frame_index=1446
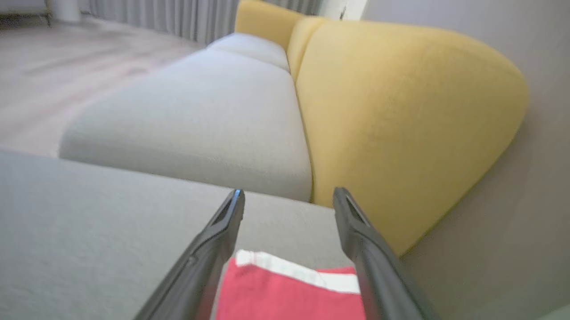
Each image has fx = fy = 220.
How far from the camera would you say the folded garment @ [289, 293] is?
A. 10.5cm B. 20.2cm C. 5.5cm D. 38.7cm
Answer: B. 20.2cm
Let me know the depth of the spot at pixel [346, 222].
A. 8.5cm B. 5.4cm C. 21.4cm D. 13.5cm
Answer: A. 8.5cm
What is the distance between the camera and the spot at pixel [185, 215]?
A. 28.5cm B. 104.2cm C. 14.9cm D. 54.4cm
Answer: A. 28.5cm
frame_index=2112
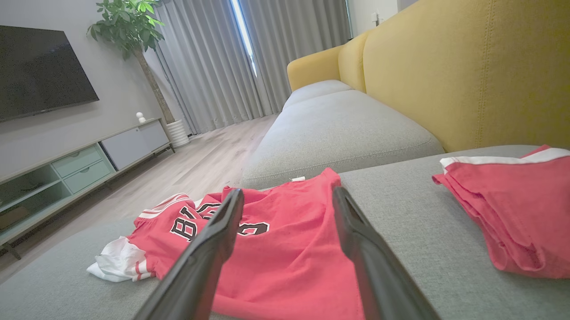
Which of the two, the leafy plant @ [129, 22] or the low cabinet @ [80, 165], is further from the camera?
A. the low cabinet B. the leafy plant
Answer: B. the leafy plant
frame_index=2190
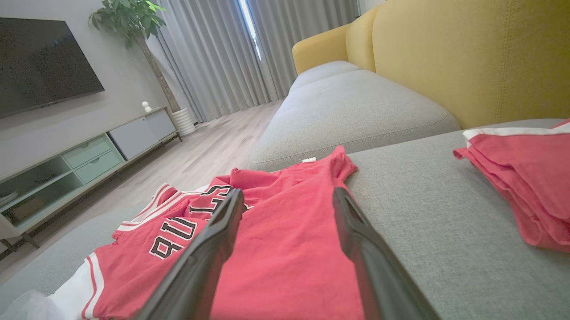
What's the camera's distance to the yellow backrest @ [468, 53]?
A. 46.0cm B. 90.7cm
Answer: A. 46.0cm
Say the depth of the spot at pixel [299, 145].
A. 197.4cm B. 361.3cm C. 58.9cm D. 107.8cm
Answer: C. 58.9cm
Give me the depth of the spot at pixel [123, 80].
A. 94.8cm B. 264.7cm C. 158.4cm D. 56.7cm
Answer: B. 264.7cm
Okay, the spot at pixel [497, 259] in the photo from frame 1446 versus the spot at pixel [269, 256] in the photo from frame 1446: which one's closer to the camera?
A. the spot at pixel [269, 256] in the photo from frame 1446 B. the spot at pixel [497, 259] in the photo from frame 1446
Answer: A. the spot at pixel [269, 256] in the photo from frame 1446
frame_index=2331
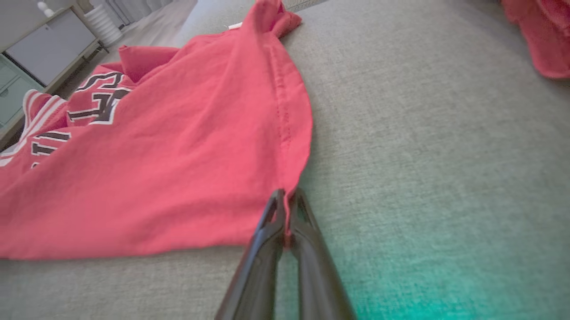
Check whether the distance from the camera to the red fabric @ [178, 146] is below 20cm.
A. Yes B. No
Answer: A. Yes
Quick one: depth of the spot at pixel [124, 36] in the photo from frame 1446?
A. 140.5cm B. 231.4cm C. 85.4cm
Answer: B. 231.4cm
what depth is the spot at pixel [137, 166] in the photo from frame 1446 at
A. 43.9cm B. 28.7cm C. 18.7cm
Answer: A. 43.9cm
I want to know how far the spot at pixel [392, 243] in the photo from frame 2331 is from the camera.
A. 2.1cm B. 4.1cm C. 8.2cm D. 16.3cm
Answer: C. 8.2cm
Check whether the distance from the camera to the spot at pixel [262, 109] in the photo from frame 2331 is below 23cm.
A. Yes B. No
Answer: A. Yes
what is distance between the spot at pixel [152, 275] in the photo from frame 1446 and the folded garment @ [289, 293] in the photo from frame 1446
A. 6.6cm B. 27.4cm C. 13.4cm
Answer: C. 13.4cm
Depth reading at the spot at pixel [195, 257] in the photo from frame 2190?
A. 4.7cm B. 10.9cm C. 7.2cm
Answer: C. 7.2cm
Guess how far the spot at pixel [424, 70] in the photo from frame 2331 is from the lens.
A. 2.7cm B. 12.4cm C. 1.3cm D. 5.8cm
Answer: B. 12.4cm
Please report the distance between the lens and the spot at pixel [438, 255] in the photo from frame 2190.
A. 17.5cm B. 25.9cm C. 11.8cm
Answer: A. 17.5cm
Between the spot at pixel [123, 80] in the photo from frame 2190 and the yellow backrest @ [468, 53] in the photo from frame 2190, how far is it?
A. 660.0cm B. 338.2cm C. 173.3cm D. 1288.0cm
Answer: B. 338.2cm
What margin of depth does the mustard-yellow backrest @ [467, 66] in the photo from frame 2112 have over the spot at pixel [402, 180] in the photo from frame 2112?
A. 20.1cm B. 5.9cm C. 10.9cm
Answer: C. 10.9cm
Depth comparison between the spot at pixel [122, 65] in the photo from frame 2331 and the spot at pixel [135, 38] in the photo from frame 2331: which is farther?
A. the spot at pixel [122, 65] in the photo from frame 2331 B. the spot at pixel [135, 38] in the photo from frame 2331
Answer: B. the spot at pixel [135, 38] in the photo from frame 2331
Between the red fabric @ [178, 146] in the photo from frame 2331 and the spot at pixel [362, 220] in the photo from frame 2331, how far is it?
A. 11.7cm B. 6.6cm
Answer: A. 11.7cm
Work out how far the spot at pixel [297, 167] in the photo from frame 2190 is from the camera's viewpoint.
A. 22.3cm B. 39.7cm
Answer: B. 39.7cm
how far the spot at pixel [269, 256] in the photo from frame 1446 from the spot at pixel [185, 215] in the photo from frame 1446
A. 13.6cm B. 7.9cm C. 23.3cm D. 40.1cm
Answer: A. 13.6cm
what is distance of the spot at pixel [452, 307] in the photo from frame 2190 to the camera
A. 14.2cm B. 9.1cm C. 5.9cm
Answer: A. 14.2cm
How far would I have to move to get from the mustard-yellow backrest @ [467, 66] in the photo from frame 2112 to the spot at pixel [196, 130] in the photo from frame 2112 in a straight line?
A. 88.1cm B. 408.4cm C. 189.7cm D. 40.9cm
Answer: B. 408.4cm
